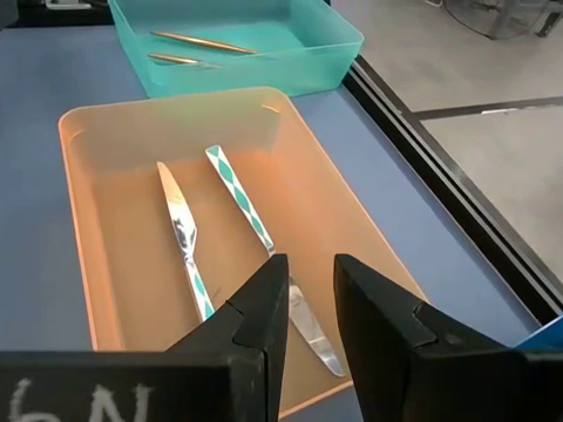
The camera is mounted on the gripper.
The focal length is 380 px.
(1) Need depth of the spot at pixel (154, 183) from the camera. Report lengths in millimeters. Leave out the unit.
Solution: 340
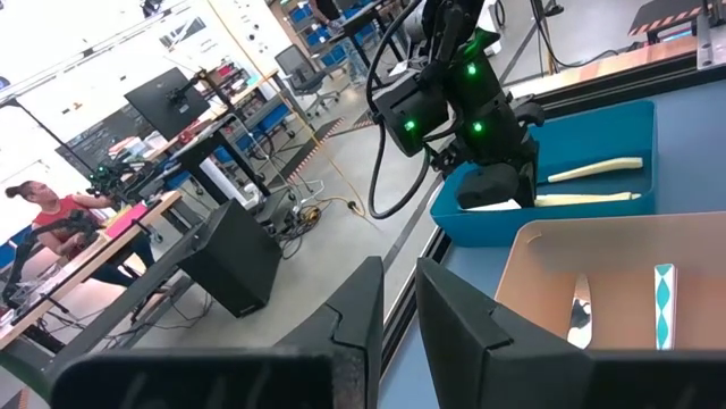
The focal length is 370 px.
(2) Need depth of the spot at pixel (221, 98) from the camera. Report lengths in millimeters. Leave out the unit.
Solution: 3052
